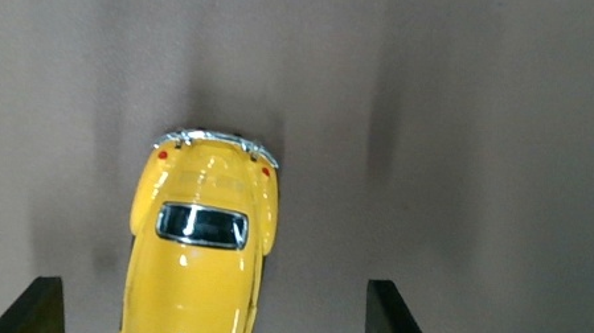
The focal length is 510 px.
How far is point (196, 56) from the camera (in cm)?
16.8
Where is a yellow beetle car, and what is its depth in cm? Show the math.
Location: (205, 204)
Opposite edges: (129, 265), (260, 285)
Apparent span = √((260 − 129)² + (285 − 265)²) = 133 px
True span ≈ 3.9 cm
Distance from the camera = focal length × true span / apparent span = 510 × 3.9 / 133 = 15.0 cm
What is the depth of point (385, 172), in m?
0.175
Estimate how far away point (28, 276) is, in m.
0.178
